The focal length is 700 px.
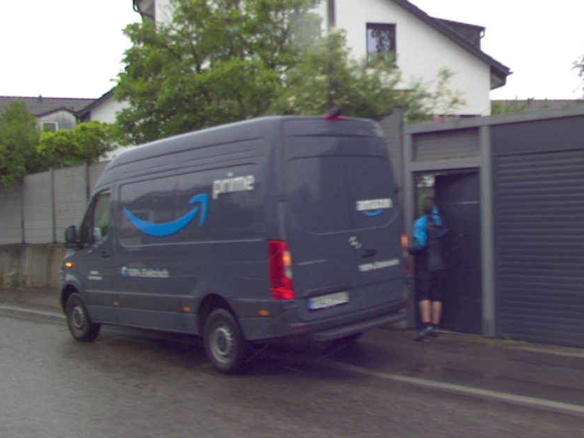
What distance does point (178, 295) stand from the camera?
8.17m

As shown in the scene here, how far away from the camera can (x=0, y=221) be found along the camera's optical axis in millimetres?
20706

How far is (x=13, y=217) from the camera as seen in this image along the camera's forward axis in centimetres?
2007

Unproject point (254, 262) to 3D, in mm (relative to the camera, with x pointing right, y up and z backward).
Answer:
(-358, -426, -7095)

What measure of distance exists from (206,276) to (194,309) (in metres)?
0.43

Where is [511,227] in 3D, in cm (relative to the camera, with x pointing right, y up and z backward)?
(266, -10, -824)

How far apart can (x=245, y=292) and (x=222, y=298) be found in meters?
0.85

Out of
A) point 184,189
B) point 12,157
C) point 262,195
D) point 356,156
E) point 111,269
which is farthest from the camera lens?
point 12,157

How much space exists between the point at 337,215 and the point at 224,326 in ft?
5.66

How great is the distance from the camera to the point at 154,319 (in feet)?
28.5

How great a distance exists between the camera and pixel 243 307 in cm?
725

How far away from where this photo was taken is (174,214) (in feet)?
26.7

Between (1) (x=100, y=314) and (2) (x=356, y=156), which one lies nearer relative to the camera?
(2) (x=356, y=156)

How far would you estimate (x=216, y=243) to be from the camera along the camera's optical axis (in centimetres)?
748

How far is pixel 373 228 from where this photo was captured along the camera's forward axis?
7.62 meters

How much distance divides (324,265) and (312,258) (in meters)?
0.19

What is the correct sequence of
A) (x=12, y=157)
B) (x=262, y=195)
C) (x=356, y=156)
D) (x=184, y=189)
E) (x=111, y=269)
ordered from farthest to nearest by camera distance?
(x=12, y=157) → (x=111, y=269) → (x=184, y=189) → (x=356, y=156) → (x=262, y=195)

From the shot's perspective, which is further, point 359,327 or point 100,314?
point 100,314

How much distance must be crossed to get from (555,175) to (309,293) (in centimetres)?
324

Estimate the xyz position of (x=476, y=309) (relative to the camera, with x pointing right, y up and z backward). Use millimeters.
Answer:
(2359, -1117, -8716)

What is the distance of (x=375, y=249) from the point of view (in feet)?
24.7

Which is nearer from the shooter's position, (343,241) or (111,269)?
(343,241)

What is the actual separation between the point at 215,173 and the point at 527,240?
370 cm
